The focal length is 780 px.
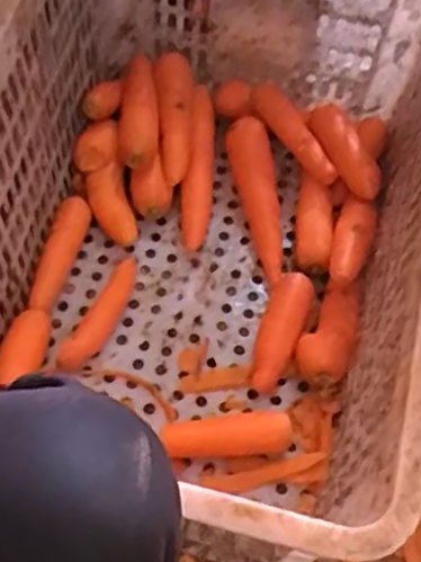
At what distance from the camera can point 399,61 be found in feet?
2.500

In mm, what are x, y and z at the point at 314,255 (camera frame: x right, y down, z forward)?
(103, -25, 780)

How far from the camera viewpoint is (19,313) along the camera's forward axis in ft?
2.365

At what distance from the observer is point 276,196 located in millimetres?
786

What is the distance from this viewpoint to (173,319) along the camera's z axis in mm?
752

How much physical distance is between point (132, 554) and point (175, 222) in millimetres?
518

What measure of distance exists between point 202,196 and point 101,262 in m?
0.120

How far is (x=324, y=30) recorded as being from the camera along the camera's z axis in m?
0.754

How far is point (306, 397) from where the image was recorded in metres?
0.720

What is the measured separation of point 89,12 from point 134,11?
81 millimetres

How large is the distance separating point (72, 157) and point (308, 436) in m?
0.349

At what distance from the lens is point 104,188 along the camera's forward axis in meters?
0.767

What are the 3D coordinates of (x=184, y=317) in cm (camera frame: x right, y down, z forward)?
(-2.6, 3.5, 75.3)

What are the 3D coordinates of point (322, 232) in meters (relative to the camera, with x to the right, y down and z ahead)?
(0.112, -0.048, 0.785)

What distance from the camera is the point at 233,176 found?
78.9cm

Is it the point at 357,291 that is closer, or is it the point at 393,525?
the point at 393,525

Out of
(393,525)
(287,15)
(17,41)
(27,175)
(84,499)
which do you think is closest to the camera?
(84,499)

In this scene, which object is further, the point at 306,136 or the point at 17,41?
the point at 306,136

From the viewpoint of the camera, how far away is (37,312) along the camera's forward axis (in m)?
0.728

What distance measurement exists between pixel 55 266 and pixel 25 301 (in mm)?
50

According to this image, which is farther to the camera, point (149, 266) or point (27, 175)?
point (149, 266)

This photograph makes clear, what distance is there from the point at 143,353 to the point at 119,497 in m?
0.447

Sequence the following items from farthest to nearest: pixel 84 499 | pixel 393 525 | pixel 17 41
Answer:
pixel 17 41 > pixel 393 525 > pixel 84 499
